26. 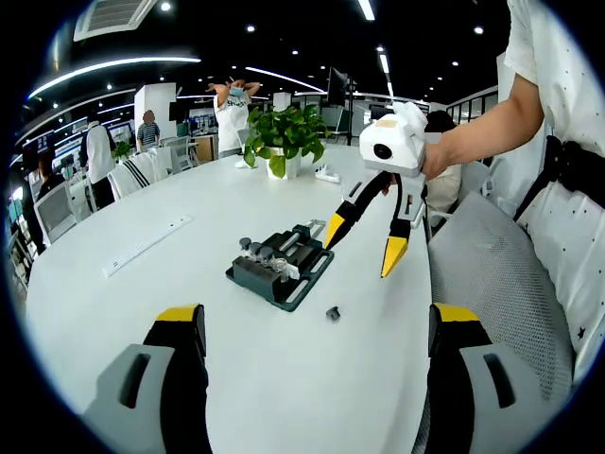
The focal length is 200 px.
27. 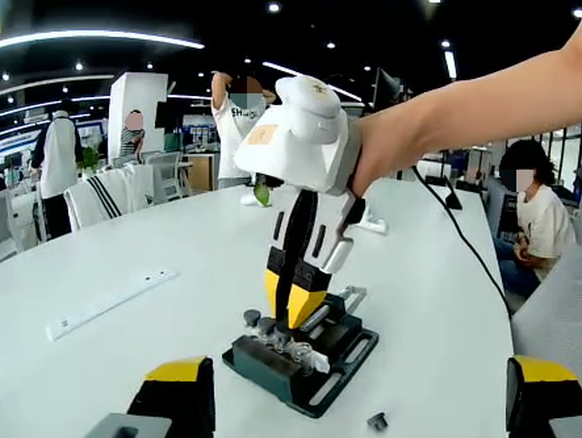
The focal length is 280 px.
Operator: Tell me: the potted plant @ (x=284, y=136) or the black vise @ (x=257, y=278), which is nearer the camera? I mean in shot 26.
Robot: the black vise
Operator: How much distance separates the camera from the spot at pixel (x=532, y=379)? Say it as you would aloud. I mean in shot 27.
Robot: five centimetres
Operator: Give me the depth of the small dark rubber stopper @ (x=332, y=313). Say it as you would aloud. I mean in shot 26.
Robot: twenty-four centimetres
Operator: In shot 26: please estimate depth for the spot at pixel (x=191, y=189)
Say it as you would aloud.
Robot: sixty-eight centimetres
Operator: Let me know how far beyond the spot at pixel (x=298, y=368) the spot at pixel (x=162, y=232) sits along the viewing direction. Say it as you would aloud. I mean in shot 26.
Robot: twenty-three centimetres
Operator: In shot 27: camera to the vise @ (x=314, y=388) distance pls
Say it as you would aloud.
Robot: twenty-four centimetres
